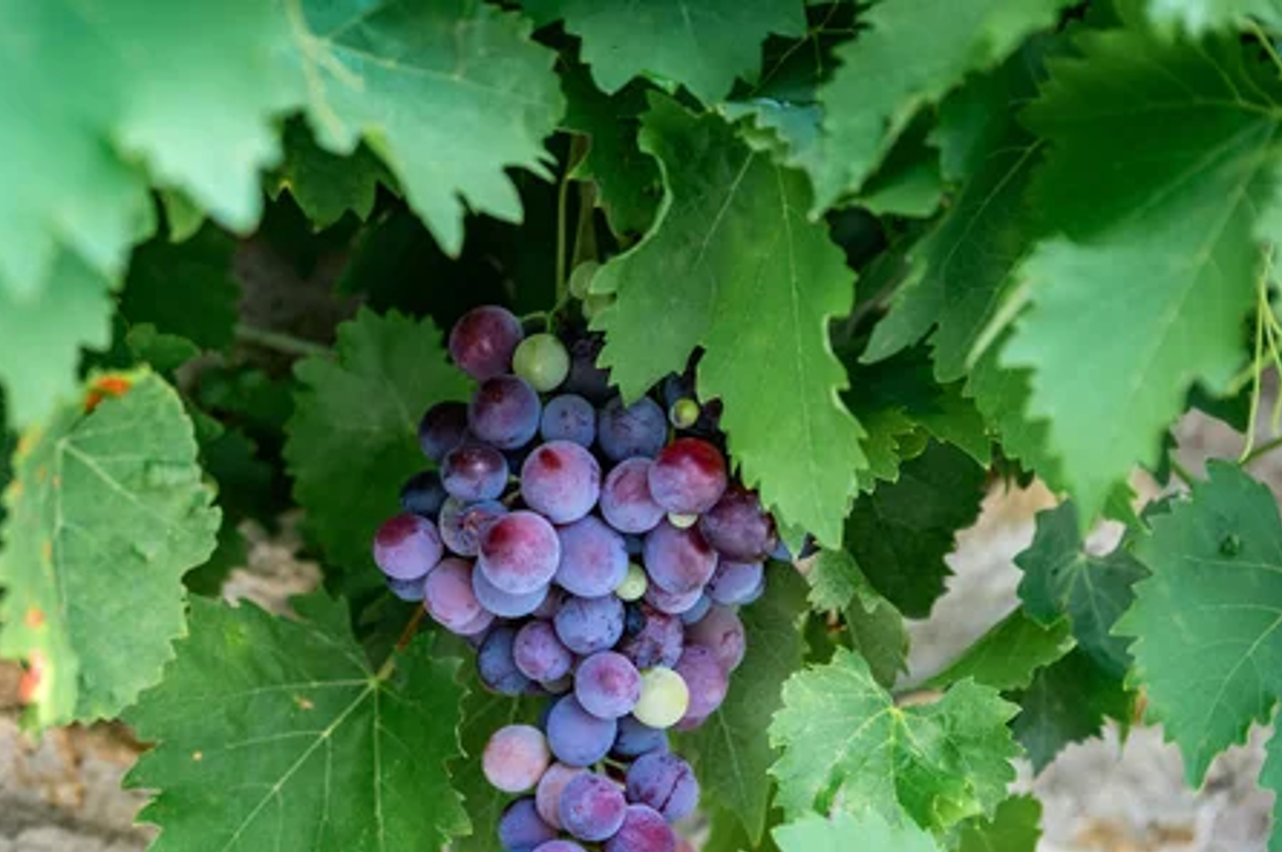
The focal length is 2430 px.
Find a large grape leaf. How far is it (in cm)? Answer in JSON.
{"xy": [738, 315], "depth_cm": 52.2}
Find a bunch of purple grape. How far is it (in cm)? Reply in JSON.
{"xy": [586, 626], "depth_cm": 54.6}
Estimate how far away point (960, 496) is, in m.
0.63
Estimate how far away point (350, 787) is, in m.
0.58
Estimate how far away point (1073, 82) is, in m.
0.47
